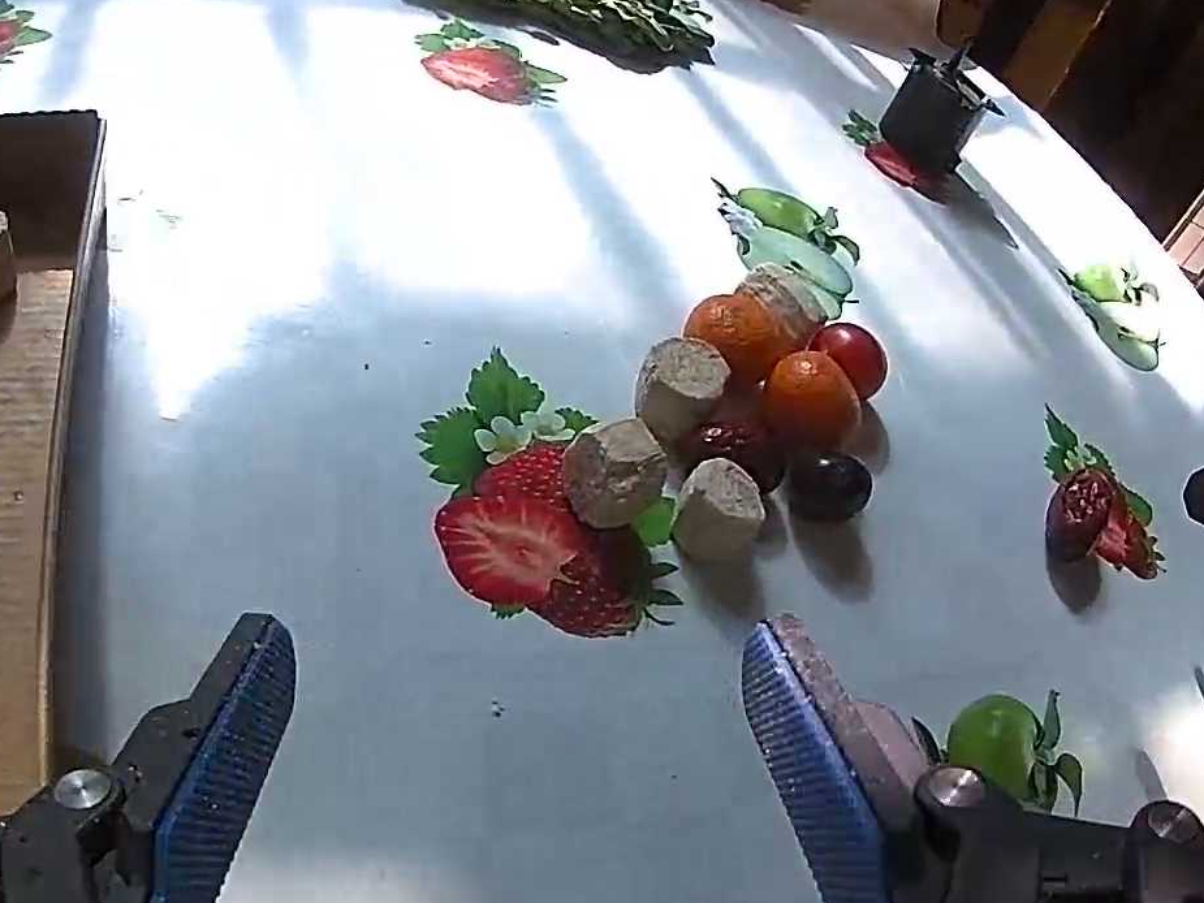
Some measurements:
1. Quick one: in the image, is the dark fruit at 831,484 down or up from the red tomato at 845,344?
Down
2. Does the tan chunk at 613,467 stay within the width that fits between gripper fingers opened to 70 millimetres? (yes/no)
Yes
3. In which horizontal direction must the red tomato at 845,344 be translated to be centred in the frame?
Left
4. left or right: which way should the dark fruit at 831,484 move to be centred horizontally in the shot?
Left
5. Horizontal position check: is the tan chunk right or left of the dark fruit at 831,484 in the image?
Left
